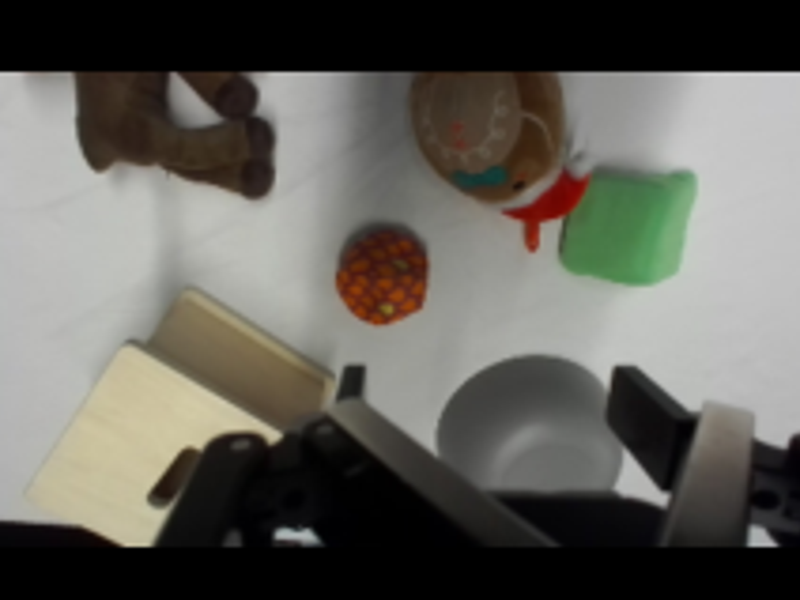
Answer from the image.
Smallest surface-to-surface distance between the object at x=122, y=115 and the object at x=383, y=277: 7 cm
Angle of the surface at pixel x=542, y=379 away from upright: 56 deg
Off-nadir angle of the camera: 20 deg
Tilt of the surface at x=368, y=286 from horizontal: 31 deg
